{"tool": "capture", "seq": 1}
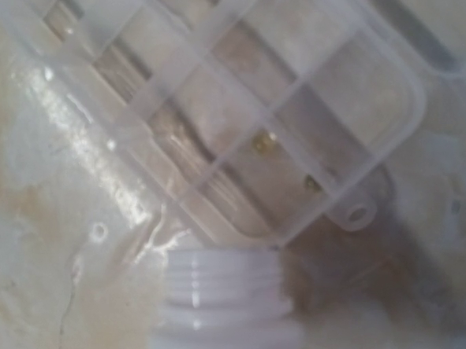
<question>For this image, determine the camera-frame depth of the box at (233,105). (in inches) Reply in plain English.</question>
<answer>Estimated at 4.4 inches.</answer>
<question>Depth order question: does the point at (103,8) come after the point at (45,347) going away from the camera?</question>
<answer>No.</answer>
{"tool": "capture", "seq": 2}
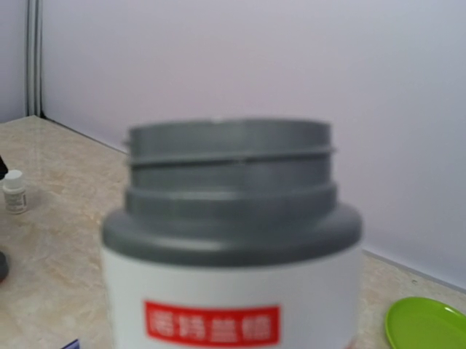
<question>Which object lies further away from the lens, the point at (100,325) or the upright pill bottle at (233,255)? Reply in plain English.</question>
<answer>The point at (100,325), it's more distant.</answer>
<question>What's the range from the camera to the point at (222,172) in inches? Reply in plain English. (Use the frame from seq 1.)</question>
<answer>I'd estimate 4.5 inches.</answer>
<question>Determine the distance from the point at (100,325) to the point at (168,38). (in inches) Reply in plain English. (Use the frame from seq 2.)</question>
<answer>It comes to 20.3 inches.</answer>
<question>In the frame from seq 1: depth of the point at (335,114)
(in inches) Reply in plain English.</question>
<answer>The camera is 4.2 inches from the point at (335,114).</answer>
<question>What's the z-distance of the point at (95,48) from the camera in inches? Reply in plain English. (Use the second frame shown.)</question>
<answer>Looks like 29.9 inches.</answer>
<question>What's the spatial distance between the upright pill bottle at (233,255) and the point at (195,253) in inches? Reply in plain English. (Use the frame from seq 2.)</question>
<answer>Best guess: 0.2 inches.</answer>
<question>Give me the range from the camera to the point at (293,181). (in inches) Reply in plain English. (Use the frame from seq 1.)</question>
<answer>Its depth is about 4.4 inches.</answer>
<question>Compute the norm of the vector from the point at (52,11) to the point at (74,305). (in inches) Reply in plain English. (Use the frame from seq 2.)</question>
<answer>They're about 28.1 inches apart.</answer>
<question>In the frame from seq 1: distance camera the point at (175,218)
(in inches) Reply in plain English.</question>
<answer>The camera is 4.8 inches from the point at (175,218).</answer>
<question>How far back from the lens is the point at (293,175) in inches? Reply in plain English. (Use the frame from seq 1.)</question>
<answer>4.4 inches.</answer>
